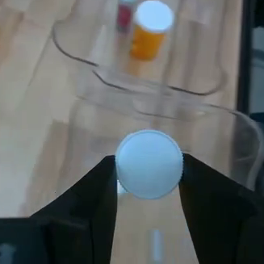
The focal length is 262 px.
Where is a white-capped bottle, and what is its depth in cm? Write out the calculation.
Position in the image: (148, 163)
Edges: (148, 130), (148, 198)
Apparent span = 198 - 130 = 68 px
True span ~ 2.6 cm
Distance = focal length * true span / apparent span = 262 * 2.6 / 68 = 10.0 cm
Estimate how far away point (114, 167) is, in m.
0.094
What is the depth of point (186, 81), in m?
0.366
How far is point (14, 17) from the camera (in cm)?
36.6
